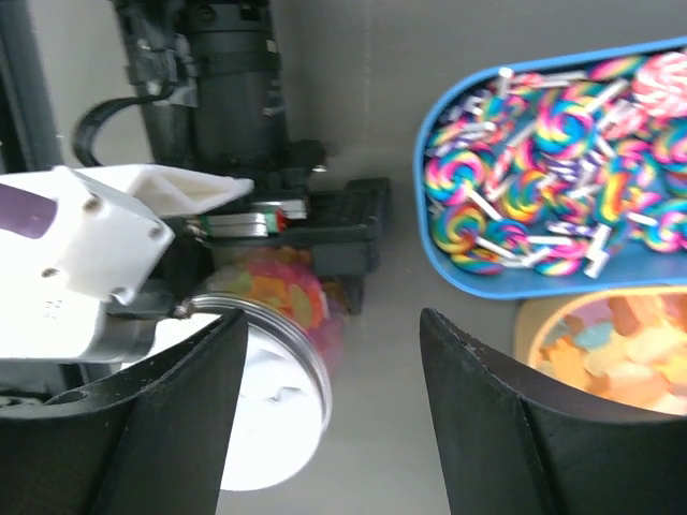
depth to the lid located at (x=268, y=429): 6.4 inches
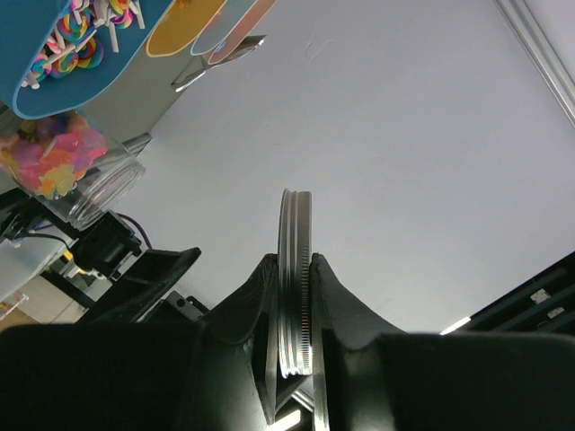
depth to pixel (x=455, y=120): 29.9 inches
